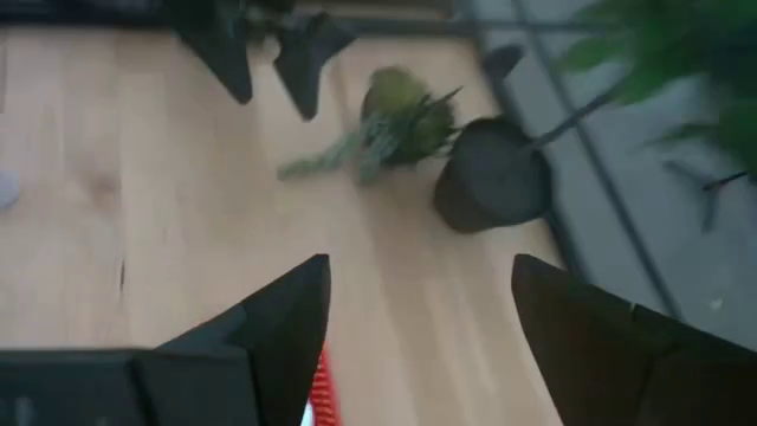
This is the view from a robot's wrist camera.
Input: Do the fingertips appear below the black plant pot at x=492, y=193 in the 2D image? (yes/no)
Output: Yes.
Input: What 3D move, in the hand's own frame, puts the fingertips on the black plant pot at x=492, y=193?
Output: The hand-frame displacement from the fingertips to the black plant pot at x=492, y=193 is 0.105 meters to the right, 0.062 meters down and 0.276 meters forward.
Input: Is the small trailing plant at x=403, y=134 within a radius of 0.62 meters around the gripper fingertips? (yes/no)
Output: Yes.
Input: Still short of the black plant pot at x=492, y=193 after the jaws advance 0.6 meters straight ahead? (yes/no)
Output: No.
